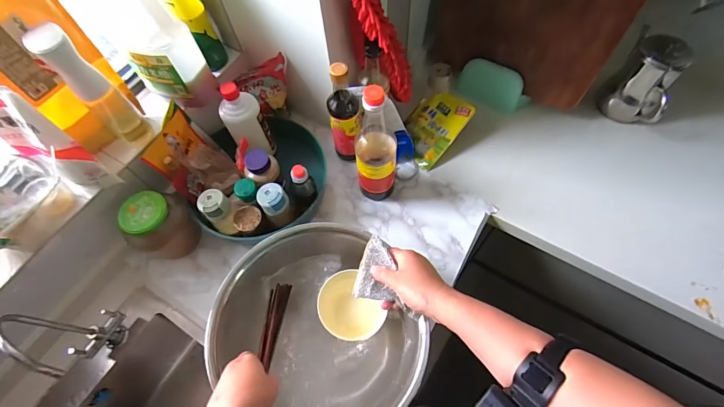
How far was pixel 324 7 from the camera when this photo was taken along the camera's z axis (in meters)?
0.578

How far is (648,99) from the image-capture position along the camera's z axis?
0.776 metres

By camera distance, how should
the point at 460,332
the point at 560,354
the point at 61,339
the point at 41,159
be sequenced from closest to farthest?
the point at 560,354
the point at 460,332
the point at 41,159
the point at 61,339

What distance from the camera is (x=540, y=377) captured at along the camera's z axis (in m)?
0.339

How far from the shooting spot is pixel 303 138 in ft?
2.533

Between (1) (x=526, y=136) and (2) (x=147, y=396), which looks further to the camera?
(1) (x=526, y=136)

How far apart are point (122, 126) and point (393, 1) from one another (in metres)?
0.568

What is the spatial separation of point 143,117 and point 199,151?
119mm

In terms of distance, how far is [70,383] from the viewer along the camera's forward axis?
66.6 cm

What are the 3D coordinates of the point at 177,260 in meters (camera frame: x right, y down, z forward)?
(-0.374, 0.116, 0.727)

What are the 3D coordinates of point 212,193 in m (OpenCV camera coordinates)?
(-0.263, -0.017, 0.630)

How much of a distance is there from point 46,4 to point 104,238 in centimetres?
40.8

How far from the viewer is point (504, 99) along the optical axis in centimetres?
85.1

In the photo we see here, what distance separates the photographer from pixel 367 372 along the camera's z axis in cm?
59.0

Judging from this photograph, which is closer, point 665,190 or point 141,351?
point 141,351

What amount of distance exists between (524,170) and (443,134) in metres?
0.374

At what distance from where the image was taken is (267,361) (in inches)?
19.20

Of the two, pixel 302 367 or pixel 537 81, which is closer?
pixel 302 367

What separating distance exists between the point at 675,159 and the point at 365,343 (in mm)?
781

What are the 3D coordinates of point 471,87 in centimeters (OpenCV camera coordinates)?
(26.1, -27.7, 86.4)

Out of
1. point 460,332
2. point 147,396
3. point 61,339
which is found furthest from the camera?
point 147,396

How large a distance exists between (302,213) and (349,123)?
0.198 metres

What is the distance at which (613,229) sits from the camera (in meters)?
0.904
